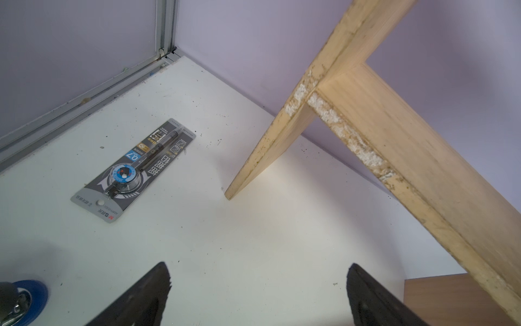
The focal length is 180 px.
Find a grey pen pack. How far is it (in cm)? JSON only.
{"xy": [109, 194], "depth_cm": 23.6}
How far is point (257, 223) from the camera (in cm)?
31.4
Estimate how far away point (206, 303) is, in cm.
22.7
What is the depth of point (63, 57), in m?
0.261
